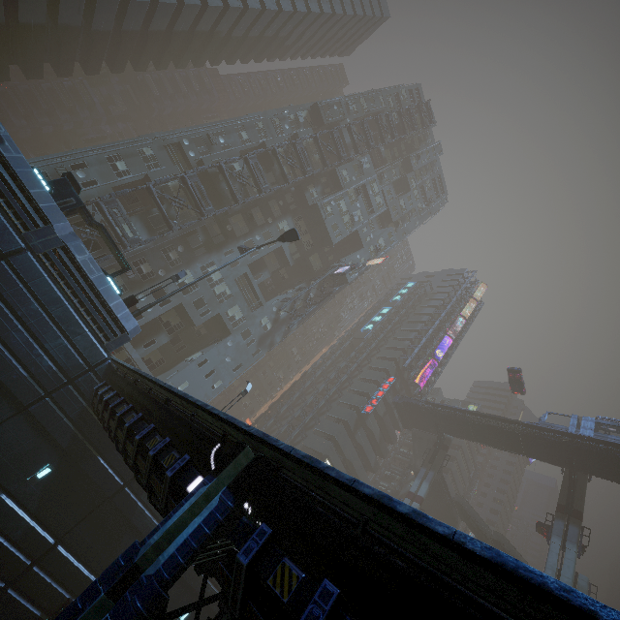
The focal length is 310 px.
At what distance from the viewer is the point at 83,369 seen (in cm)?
1491

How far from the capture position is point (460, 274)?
73.2 meters

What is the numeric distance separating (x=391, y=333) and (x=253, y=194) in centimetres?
3833

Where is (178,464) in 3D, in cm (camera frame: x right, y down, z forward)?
(-288, 339, 680)

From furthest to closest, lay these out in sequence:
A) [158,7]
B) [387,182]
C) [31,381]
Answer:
[387,182] > [158,7] > [31,381]

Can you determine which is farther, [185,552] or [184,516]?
[184,516]

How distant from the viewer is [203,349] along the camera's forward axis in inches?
1384

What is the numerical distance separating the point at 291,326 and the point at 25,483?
89.6 feet

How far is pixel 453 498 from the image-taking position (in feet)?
169

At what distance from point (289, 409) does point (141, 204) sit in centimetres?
3572

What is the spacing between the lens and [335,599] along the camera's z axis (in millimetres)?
3477

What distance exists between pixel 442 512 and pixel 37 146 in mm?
89702

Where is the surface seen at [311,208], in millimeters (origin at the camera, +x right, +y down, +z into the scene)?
(197, -13736, 42062)

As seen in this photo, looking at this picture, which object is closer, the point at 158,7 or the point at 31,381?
the point at 31,381

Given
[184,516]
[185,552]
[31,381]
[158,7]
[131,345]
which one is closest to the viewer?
[185,552]

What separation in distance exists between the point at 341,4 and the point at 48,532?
71176mm

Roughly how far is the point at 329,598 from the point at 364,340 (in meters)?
55.7

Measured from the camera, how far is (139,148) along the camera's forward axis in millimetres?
29688

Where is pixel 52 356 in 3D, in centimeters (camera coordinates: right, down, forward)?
(-1175, 210, 1416)

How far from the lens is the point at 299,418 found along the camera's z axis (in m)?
49.4

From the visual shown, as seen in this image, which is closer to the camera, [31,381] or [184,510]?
[184,510]

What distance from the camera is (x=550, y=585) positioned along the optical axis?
2.42 meters

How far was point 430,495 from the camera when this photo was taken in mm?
53344
